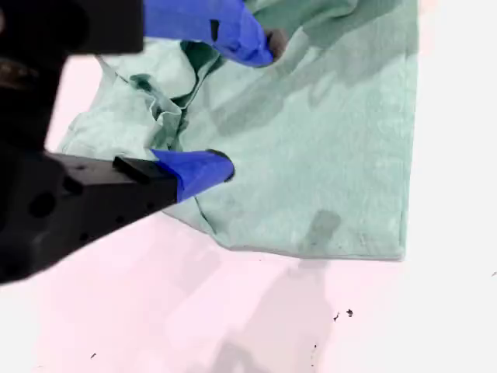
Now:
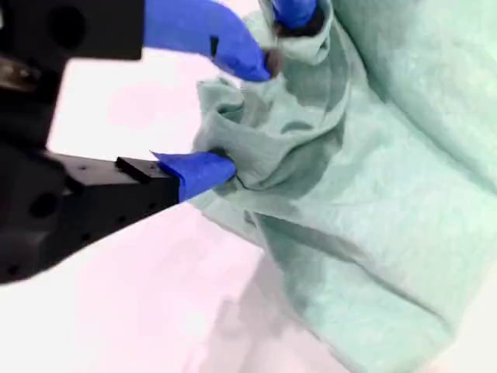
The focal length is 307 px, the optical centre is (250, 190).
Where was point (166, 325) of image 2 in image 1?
[108, 291]
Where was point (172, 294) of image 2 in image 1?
[112, 266]
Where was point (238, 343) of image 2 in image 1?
[156, 284]
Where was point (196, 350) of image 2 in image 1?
[128, 301]
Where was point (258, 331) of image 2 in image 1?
[168, 269]
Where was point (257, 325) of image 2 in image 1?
[167, 266]
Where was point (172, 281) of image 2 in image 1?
[113, 257]
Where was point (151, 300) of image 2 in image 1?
[97, 276]
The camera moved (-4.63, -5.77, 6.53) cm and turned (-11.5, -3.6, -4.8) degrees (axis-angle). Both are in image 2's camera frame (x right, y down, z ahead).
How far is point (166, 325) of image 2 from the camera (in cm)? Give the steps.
In image 1: (108, 291)
Lens distortion: small
Corrected for the turn = (108, 291) rotated by (11.5, 3.6, 4.8) degrees = (131, 214)
Shift in y = 214 − 325 = -111 px
Pixels from centre = 214 − 190 = 24 px
Depth = (focal length × move down − pixels from centre × move ahead) / shift = (307 × (-5.77) − 24 × 6.53) / (-111) = (-1771.39 − 156.72) / (-111) = -1928.11 / (-111) = 17.4 cm
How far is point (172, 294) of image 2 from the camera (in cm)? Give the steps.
In image 1: (112, 266)
Lens distortion: small
Corrected for the turn = (112, 266) rotated by (11.5, 3.6, 4.8) degrees = (135, 192)
Shift in y = 192 − 294 = -102 px
Pixels from centre = 192 − 190 = 2 px
Depth = (focal length × move down − pixels from centre × move ahead) / shift = (307 × (-5.77) − 2 × 6.53) / (-102) = (-1771.39 − 13.06) / (-102) = -1784.45 / (-102) = 17.5 cm
